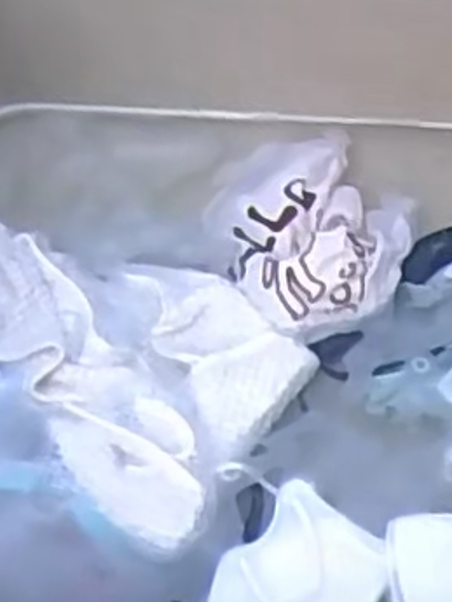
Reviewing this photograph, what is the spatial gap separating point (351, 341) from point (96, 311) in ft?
0.603

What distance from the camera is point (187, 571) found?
0.655 metres

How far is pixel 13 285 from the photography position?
2.583 feet

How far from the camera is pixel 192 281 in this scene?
0.791 m

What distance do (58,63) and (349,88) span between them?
242mm

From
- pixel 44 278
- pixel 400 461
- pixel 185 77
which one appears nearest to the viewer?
pixel 400 461

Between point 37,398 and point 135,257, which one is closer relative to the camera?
point 37,398

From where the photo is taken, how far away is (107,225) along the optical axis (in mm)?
859

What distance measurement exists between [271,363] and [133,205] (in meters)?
0.219

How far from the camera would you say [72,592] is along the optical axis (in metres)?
0.652

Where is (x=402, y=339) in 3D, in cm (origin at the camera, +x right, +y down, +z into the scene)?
(12.6, 2.7, 75.6)

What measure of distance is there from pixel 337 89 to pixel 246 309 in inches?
8.27

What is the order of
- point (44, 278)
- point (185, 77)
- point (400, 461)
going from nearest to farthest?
point (400, 461) → point (44, 278) → point (185, 77)

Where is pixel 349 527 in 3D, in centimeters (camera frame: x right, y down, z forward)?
(7.6, 13.8, 65.8)

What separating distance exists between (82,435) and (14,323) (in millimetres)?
106

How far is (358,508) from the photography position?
67.2 cm

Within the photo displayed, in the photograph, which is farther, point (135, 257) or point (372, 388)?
point (135, 257)

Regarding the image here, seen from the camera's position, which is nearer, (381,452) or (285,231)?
(381,452)

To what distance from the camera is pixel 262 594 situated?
24.90 inches

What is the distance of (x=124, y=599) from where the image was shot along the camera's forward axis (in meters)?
0.645

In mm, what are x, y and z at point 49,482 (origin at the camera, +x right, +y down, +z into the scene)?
(-111, 114, 697)

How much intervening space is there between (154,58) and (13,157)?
0.483ft

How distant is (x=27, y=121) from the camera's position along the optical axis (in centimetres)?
91.5
